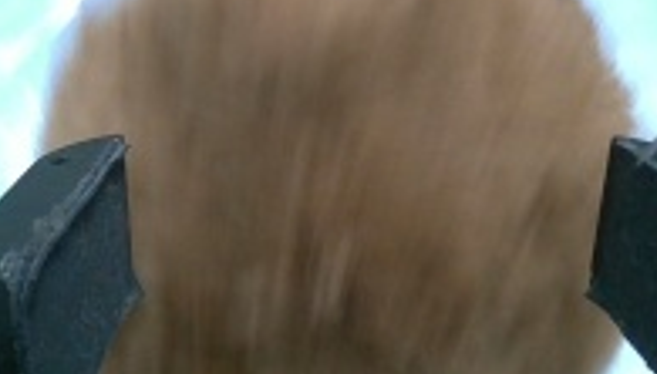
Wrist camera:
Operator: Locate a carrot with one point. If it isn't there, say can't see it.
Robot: can't see it
